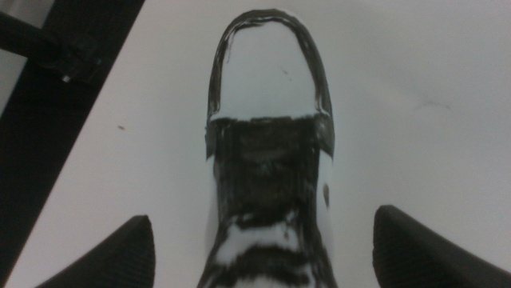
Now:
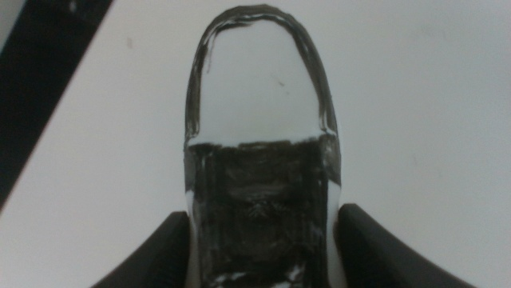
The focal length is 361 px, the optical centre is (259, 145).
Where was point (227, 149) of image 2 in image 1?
moved
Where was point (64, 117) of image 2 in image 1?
[60, 207]
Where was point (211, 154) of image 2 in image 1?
moved
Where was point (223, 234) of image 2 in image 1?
moved
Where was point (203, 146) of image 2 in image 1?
moved
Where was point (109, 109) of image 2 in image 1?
[107, 197]
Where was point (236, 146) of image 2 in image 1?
moved
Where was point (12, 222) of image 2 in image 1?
out of view
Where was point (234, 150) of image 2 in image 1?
moved
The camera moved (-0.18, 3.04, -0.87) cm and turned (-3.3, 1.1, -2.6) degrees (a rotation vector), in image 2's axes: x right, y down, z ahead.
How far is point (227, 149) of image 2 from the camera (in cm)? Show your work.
Same point in image 1: it moved, so can't triangulate
Depth by eye ≈ 9.4 cm
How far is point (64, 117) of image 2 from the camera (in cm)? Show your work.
Same point in image 1: (60, 207)
Lens distortion: small
Corrected for the turn = (60, 207) rotated by (3.3, -1.1, 2.6) degrees = (50, 177)
Shift in y = 177 - 117 = 60 px
Pixels from centre = 177 - 145 = 32 px
Depth = (focal length · move down - pixels from centre · move ahead) / shift = (361 · 3.04 - 32 · (-0.87)) / 60 = (1097.44 - (-27.84)) / 60 = 1125.28 / 60 = 18.8 cm
